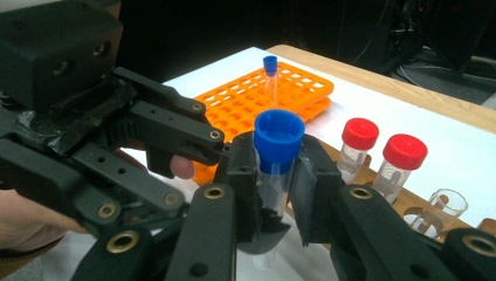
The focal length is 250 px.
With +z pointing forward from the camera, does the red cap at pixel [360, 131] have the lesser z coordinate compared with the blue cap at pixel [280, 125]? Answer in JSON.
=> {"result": "no"}
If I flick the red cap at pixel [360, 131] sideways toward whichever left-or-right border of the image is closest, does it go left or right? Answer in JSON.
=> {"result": "right"}
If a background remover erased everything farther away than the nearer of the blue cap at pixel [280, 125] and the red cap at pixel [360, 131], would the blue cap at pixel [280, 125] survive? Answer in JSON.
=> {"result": "yes"}
